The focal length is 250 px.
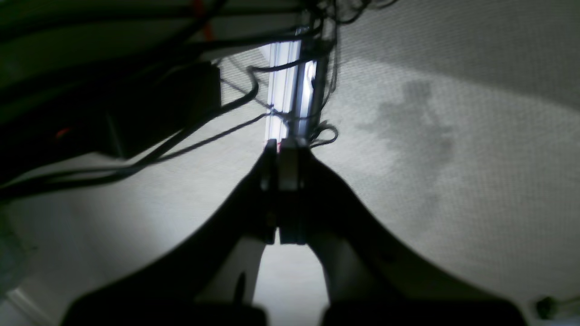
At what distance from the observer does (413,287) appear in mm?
48
